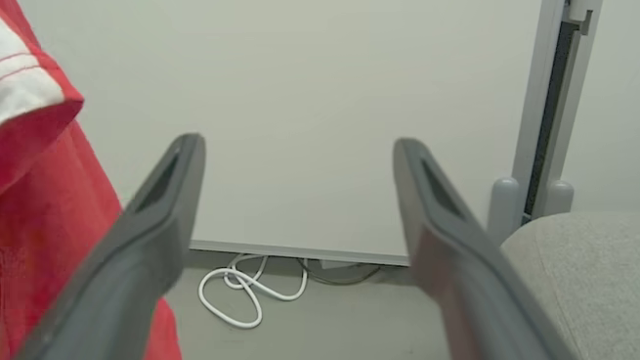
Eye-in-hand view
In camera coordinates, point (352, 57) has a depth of 696mm.
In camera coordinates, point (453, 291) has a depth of 74mm.
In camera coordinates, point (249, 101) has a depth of 744mm.
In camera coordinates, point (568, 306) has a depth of 384mm.
